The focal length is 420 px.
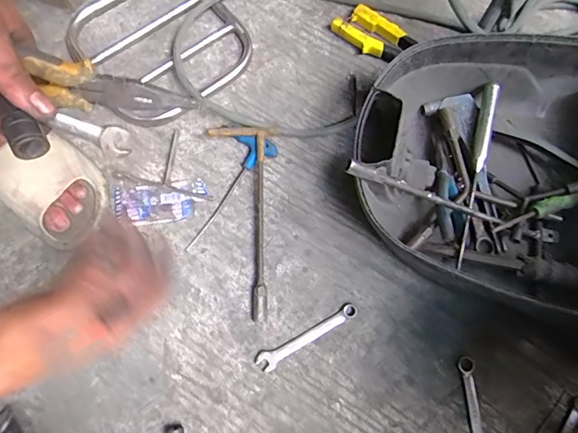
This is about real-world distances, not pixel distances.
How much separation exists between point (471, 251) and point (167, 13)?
0.646 meters

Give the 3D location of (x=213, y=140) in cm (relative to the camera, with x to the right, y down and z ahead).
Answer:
(-11.9, -12.0, 66.6)

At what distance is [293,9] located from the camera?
749 millimetres

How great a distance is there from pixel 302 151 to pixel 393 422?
0.405 metres

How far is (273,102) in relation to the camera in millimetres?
691

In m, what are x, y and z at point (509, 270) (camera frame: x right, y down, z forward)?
(0.304, 0.074, 0.570)

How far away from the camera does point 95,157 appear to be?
0.657m

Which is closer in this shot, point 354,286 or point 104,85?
point 104,85

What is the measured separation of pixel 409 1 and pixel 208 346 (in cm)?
68.8

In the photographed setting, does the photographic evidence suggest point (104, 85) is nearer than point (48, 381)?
Yes

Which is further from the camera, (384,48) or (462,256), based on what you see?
(384,48)

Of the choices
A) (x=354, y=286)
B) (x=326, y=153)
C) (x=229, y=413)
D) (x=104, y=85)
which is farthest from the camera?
(x=326, y=153)

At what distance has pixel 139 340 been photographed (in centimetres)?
57.0

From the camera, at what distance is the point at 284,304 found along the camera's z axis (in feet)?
1.937

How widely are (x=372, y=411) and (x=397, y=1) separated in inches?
27.20

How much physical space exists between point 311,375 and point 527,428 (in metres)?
0.294

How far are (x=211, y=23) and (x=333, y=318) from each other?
0.540m

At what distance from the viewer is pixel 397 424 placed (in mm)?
545

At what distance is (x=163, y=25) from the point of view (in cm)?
74.2

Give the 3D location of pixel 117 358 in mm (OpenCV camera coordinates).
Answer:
(-226, 188, 562)

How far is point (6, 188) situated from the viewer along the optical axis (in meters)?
0.569

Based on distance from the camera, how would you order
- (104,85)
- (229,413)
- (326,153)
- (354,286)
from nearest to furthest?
(104,85), (229,413), (354,286), (326,153)

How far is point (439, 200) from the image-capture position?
1.769 ft
